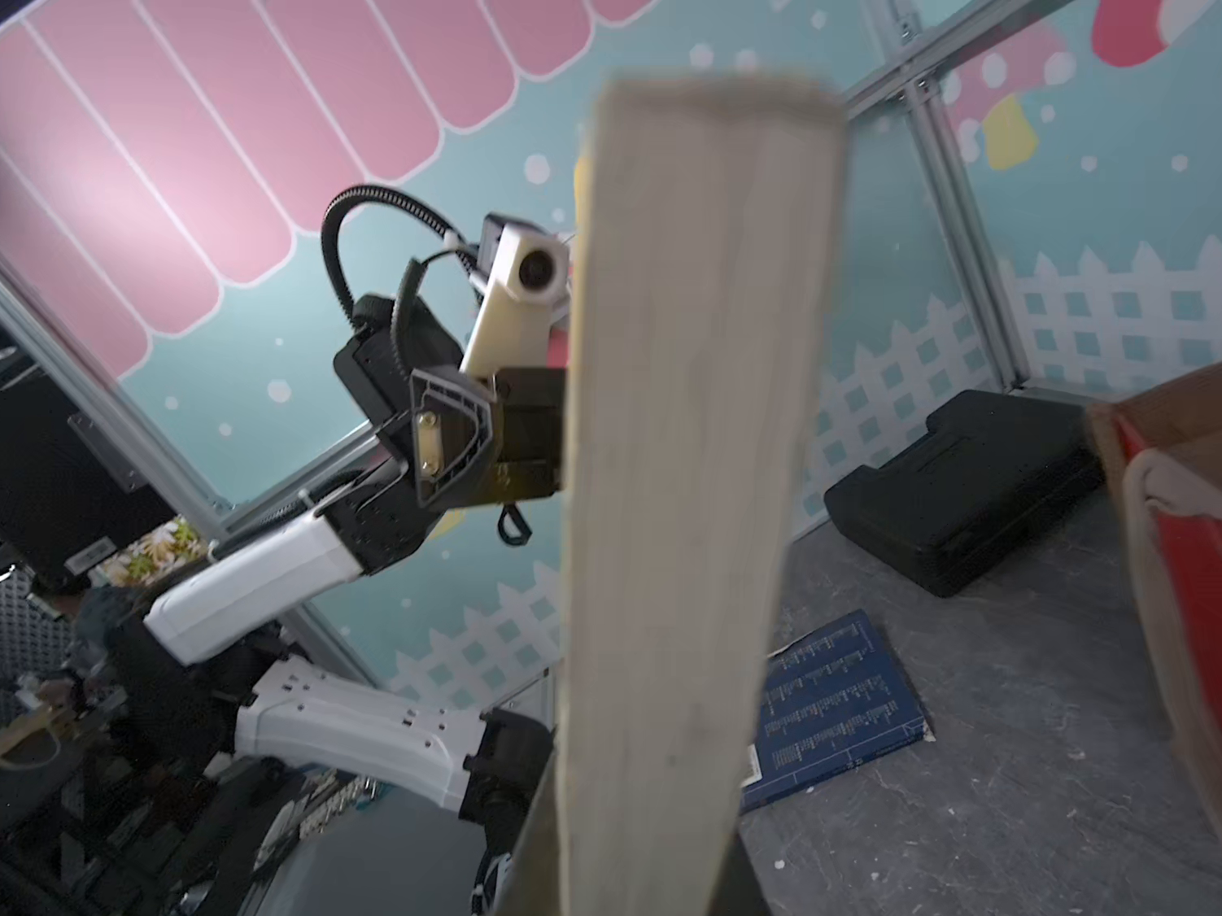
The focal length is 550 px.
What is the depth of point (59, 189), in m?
0.60
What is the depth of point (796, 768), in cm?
47.1
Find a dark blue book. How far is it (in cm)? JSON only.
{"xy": [837, 706], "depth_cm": 49.4}
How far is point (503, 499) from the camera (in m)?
0.29
